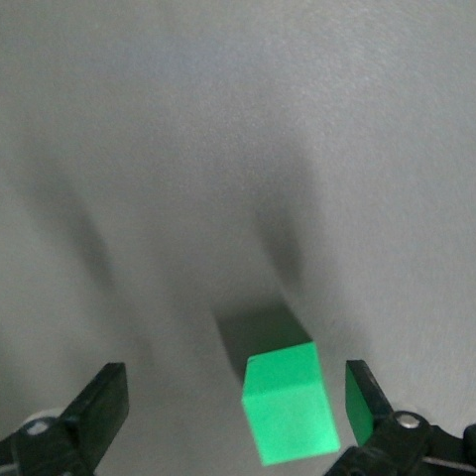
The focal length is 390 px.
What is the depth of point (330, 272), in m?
0.18
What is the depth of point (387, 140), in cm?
16.7
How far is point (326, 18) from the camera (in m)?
0.16
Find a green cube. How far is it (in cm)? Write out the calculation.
Pixel: (286, 402)
Opposite edges: (247, 415), (326, 395)
Apparent size = √((326 - 247)² + (415 - 395)²) = 81 px
Real size ≈ 3.5 cm
Depth = focal length × real size / apparent size = 390 × 3.5 / 81 = 16.9 cm
